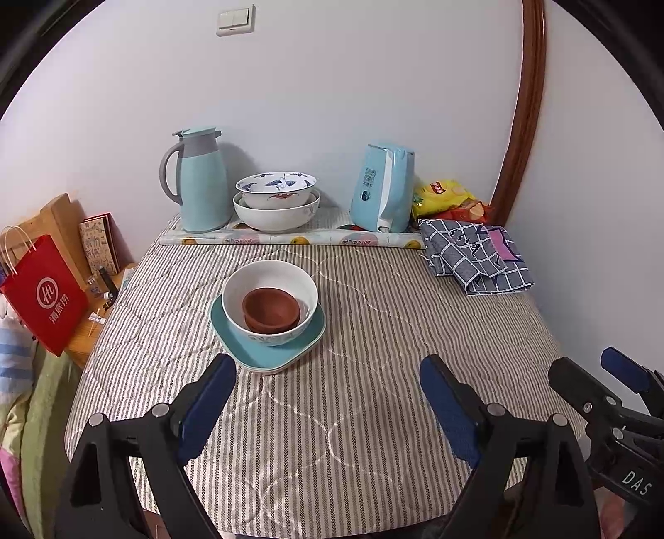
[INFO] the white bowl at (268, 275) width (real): 12.4 centimetres
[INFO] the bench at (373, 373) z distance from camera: 32.9 centimetres
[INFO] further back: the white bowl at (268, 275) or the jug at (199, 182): the jug
